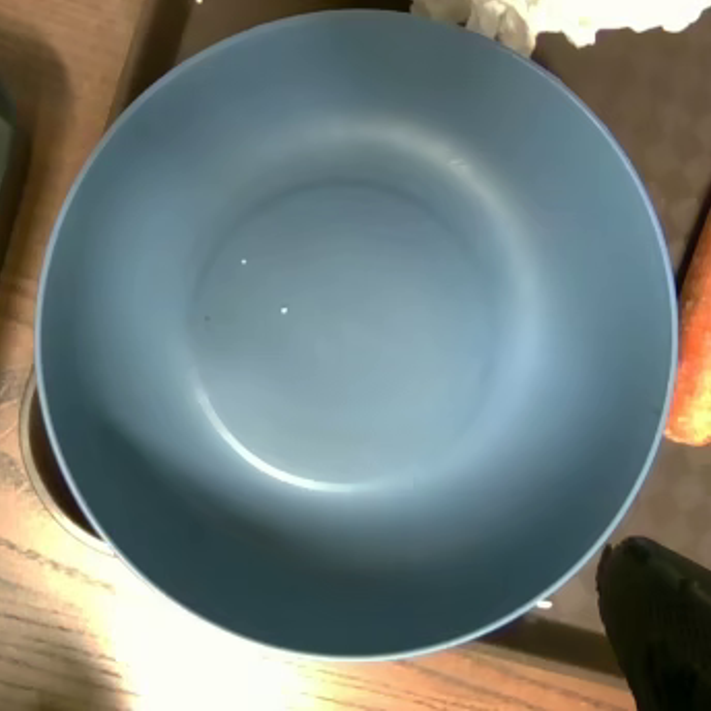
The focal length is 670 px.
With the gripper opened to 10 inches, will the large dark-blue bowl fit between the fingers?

Yes.

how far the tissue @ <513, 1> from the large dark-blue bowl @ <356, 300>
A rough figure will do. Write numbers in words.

Five inches.

